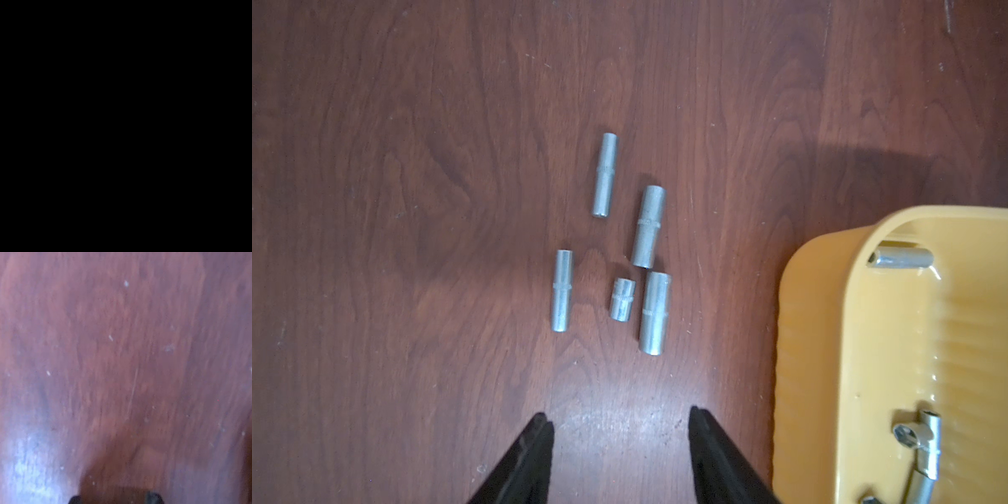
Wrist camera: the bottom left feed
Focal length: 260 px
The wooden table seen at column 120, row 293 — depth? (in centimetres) 8.0
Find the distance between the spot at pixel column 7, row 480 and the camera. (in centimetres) 9.7
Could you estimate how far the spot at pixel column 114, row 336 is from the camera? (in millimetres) 83
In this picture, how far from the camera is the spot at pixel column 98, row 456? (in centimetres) 9.5
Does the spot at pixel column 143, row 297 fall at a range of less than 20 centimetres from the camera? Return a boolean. True
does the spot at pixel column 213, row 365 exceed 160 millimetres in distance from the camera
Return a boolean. False
